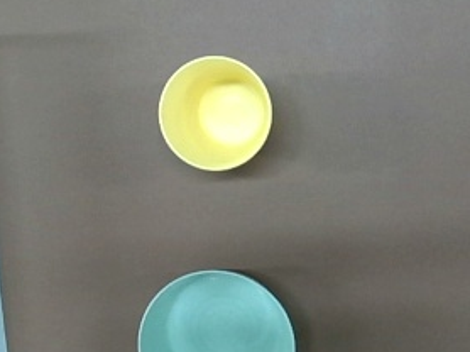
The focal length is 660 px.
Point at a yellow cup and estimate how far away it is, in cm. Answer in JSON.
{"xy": [217, 100], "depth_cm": 51.4}
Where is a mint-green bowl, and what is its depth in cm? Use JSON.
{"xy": [217, 332], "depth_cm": 54.1}
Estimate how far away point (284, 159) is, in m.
0.522
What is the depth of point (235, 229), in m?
0.532
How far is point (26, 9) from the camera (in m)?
0.523
